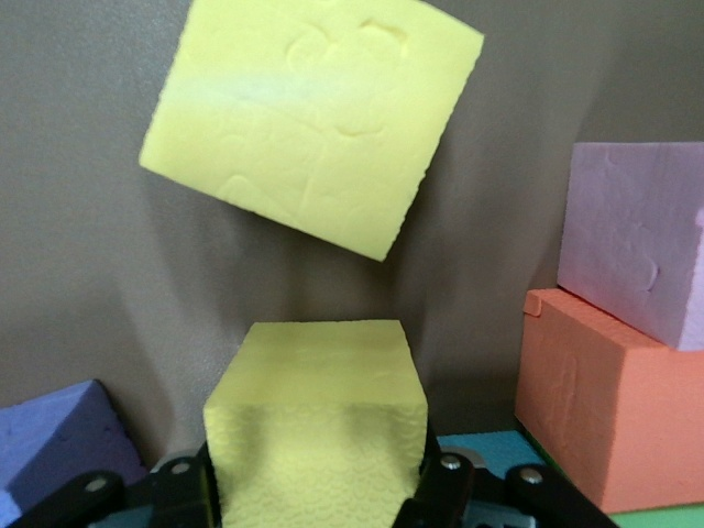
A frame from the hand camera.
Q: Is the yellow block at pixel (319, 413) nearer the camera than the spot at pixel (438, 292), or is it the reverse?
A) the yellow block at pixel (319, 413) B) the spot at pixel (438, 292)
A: A
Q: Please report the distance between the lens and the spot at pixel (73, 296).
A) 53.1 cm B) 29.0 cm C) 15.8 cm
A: C
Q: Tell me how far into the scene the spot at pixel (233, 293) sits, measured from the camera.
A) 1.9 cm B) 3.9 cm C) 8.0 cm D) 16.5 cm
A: D
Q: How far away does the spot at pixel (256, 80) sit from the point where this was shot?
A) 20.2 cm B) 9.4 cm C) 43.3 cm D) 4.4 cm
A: B
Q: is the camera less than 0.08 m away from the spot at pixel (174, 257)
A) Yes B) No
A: B
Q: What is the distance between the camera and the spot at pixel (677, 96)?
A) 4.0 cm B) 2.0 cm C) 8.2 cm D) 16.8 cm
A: D
